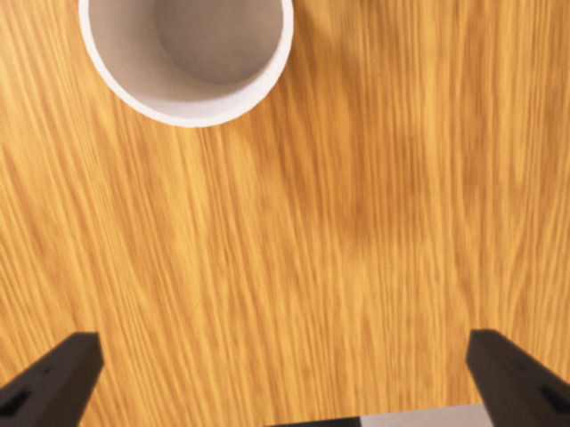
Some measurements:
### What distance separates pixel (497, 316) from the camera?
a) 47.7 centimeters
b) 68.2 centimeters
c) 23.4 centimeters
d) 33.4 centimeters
d

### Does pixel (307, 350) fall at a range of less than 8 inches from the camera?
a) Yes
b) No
b

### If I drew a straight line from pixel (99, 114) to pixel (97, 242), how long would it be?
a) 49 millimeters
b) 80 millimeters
b

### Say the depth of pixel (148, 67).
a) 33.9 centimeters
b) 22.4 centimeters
b

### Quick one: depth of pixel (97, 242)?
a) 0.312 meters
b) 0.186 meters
a

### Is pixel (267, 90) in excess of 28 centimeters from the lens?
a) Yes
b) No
b

